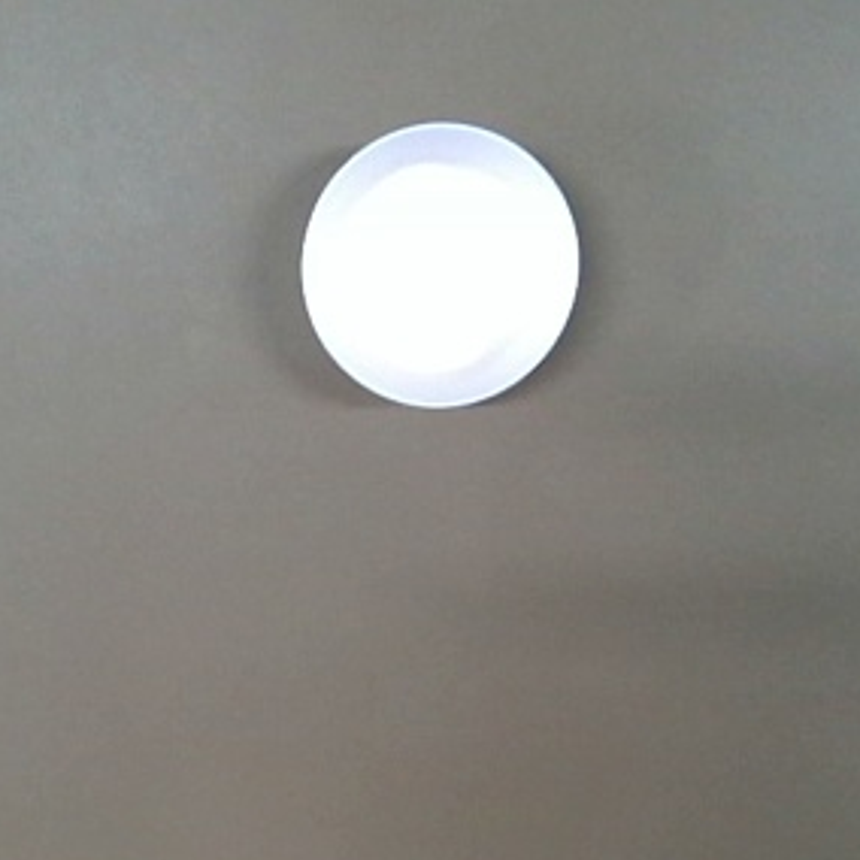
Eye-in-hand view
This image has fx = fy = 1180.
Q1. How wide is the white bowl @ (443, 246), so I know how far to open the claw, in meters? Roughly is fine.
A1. 0.12

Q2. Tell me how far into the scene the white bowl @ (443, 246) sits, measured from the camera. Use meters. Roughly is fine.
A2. 0.54

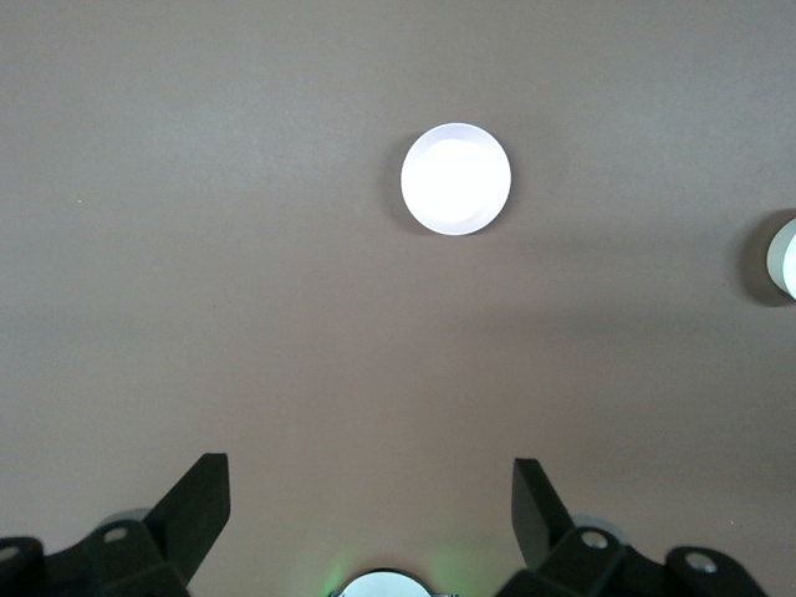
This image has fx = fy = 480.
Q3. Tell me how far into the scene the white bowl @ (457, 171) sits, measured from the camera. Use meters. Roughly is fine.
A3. 0.56

